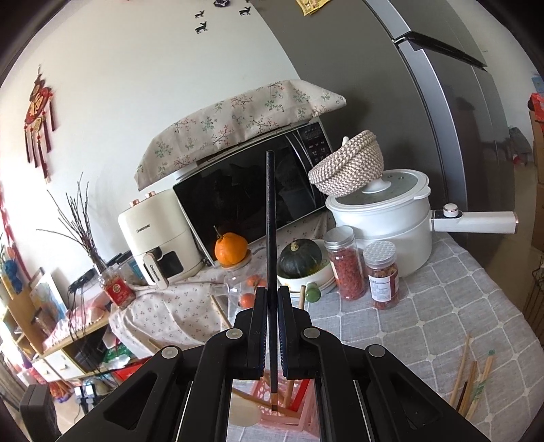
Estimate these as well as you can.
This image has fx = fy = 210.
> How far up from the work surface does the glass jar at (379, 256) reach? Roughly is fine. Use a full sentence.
As it sits, the glass jar at (379, 256) is 5 inches tall.
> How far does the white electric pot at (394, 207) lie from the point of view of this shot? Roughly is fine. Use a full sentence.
In camera coordinates, the white electric pot at (394, 207) has a depth of 12 inches.
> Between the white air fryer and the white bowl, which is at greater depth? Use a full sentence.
Checking the white air fryer against the white bowl, the farther from the camera turns out to be the white air fryer.
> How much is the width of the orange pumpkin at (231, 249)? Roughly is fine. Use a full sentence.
The estimated width of the orange pumpkin at (231, 249) is 3 inches.
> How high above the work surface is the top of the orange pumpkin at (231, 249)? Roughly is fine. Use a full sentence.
Measured up from the work surface, the highest point of the orange pumpkin at (231, 249) is at 8 inches.
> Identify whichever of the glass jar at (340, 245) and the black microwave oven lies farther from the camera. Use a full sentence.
Between the glass jar at (340, 245) and the black microwave oven, the object deeper in the scene is the black microwave oven.
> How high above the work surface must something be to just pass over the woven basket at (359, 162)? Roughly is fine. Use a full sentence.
Measured up from the work surface, the highest point of the woven basket at (359, 162) is at 11 inches.
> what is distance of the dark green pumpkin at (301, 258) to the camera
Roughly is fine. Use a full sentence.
The dark green pumpkin at (301, 258) lies at roughly 18 inches from the camera.
